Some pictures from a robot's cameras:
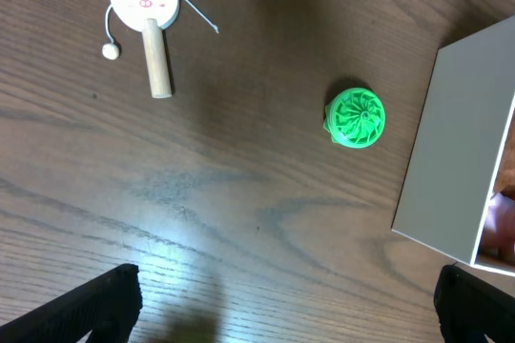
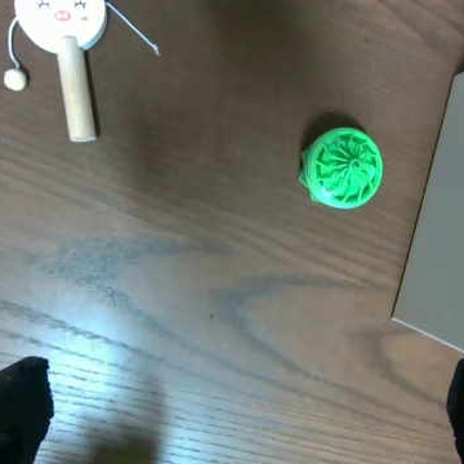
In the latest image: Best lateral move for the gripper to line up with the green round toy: right.
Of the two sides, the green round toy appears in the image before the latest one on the right.
